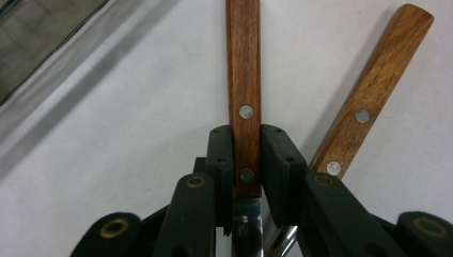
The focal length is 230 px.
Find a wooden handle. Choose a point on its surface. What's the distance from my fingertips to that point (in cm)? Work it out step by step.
Where the fingertips would meet: pixel (246, 144), depth ~ 11.4 cm
Wooden handle: pixel (406, 30), depth ~ 10.7 cm
Ahead = object depth - fingertip depth = 10.7 - 11.4 = -0.7 cm
Right of the fingertips ~ 7.4 cm
Down from the fingertips ~ -5.3 cm
Distance = sqrt(ahead**2 + right**2 + down**2) = sqrt((-0.7)**2 + 7.4**2 + (-5.3)**2) = 9.1 cm
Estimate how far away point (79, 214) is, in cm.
10.7
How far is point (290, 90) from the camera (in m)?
0.114
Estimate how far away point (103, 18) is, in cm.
11.4
